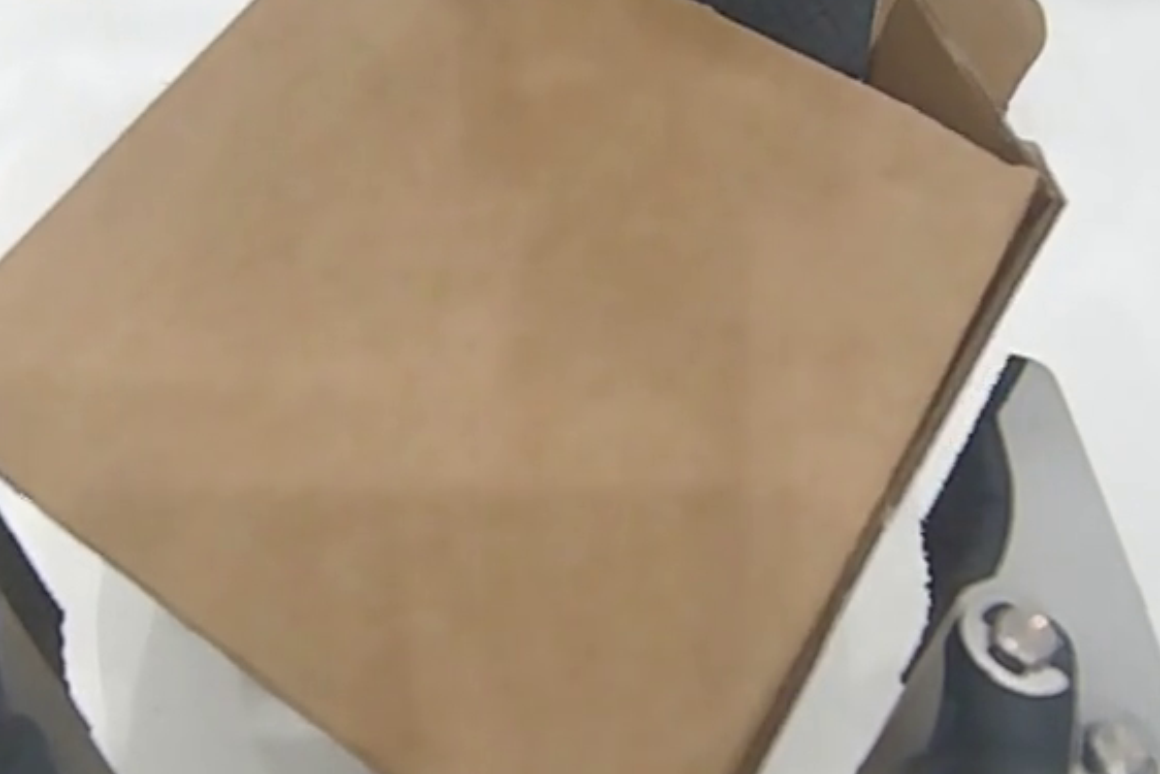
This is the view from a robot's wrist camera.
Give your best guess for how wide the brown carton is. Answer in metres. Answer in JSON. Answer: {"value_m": 0.084}
